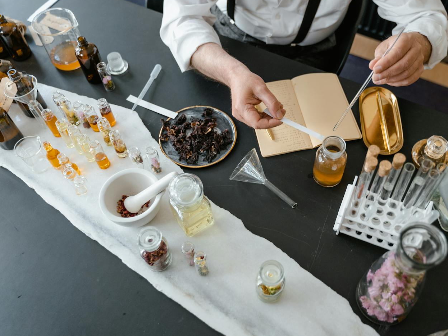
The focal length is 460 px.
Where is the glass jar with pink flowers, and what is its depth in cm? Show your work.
Pixel: (401, 274)
Edges: (369, 317), (435, 228)
Apparent size = √((435 - 369)² + (317 - 228)²) = 111 px
Real size ≈ 16.0 cm
Depth = focal length · real size / apparent size = 460 · 16.0 / 111 = 66.3 cm
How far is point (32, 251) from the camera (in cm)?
80.5
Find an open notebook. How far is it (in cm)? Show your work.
Pixel: (307, 112)
Edges: (258, 143), (343, 91)
Apparent size = √((343 - 258)² + (143 - 91)²) = 100 px
Real size ≈ 21.0 cm
Depth = focal length · real size / apparent size = 460 · 21.0 / 100 = 96.6 cm
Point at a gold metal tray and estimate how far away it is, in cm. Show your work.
Pixel: (380, 121)
Edges: (371, 87), (390, 154)
Apparent size = √((390 - 371)² + (154 - 87)²) = 70 px
Real size ≈ 14.2 cm
Depth = focal length · real size / apparent size = 460 · 14.2 / 70 = 93.3 cm
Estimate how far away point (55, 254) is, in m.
0.80
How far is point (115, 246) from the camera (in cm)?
80.9
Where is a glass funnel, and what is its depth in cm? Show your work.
Pixel: (257, 175)
Edges: (240, 162), (297, 206)
Apparent size = √((297 - 240)² + (206 - 162)²) = 72 px
Real size ≈ 13.8 cm
Depth = focal length · real size / apparent size = 460 · 13.8 / 72 = 88.2 cm
